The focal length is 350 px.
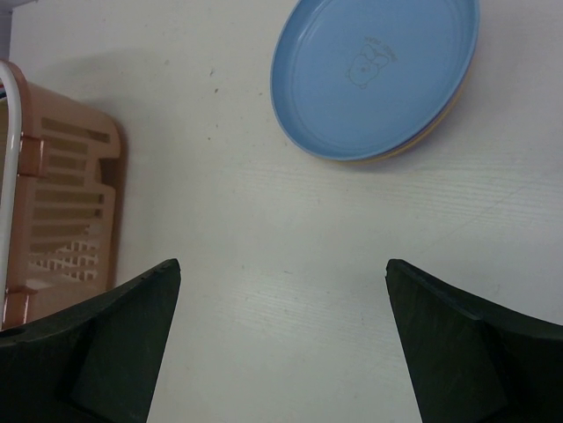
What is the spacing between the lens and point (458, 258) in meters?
0.313

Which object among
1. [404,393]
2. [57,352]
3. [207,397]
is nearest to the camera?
[57,352]

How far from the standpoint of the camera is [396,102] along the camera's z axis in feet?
1.013

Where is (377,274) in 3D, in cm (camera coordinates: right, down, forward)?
(9.2, 6.1, 34.7)

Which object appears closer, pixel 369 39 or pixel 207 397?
pixel 369 39

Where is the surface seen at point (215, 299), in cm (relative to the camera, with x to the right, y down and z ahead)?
(-8.9, 10.8, 44.1)

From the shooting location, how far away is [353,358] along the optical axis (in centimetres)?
35.6

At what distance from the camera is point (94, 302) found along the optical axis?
98 millimetres

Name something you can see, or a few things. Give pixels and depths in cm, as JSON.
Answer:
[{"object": "blue plate", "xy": [374, 75], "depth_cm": 32.5}]

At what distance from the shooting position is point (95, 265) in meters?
0.496

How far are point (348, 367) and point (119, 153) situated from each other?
43.2cm

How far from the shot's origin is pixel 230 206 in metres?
0.435

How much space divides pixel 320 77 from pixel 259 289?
9.67 inches

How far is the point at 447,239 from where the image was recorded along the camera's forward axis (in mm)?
318

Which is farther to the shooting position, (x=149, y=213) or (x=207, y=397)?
(x=149, y=213)

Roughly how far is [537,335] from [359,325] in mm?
303

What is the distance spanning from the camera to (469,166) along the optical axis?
1.022 ft

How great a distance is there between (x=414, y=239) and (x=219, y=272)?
24.0 centimetres
